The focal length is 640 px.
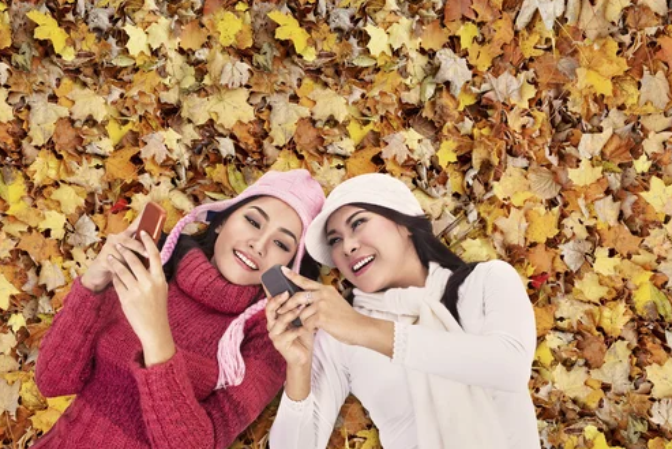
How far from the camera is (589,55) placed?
182 centimetres

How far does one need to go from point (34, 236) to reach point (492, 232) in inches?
48.7

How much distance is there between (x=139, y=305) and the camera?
1490 millimetres

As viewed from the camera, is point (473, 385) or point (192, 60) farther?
point (192, 60)

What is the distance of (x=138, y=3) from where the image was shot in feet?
5.93

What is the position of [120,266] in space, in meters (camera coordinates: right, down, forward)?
(-0.51, 0.10, 1.51)

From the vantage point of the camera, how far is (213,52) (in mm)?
1807

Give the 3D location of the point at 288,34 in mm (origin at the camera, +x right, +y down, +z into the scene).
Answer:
(-135, -533, 1807)

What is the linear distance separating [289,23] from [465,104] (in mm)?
544

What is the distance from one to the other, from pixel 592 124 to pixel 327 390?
41.1 inches

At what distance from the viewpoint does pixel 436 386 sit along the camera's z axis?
1494 millimetres

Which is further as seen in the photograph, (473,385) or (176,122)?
(176,122)

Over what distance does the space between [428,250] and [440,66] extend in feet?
1.76

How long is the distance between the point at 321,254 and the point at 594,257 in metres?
0.76

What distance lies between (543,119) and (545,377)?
0.70m

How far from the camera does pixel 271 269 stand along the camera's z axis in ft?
5.04

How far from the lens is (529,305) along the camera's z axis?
63.7 inches

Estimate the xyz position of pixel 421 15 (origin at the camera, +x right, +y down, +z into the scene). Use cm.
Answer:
(24, -59, 183)

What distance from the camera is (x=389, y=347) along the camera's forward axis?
149 centimetres

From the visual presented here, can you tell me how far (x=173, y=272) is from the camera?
1.61m
